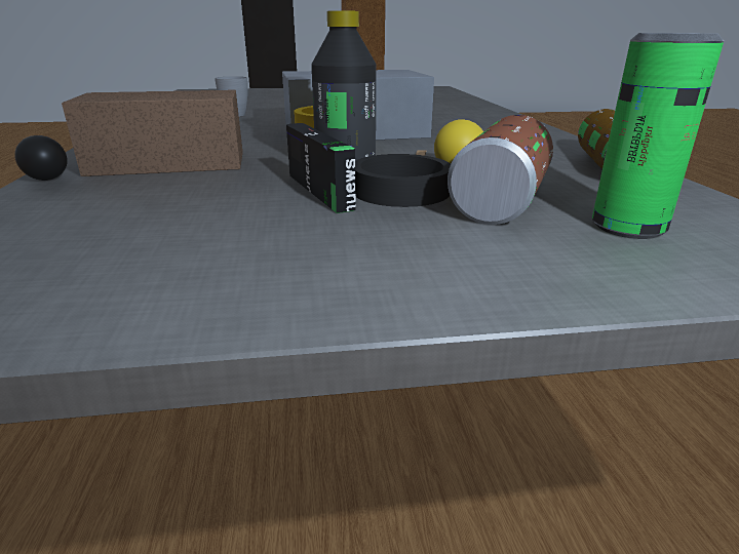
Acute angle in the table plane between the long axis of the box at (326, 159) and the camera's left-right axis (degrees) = 64
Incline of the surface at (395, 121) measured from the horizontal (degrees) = 90
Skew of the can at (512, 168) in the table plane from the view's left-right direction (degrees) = 66
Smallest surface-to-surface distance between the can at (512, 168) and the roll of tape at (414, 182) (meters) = 0.013
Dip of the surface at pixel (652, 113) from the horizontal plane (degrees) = 90
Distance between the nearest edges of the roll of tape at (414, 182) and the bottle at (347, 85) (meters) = 0.017
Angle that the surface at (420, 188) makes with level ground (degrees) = 90
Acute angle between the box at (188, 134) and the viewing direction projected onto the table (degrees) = 79
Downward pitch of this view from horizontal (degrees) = 27
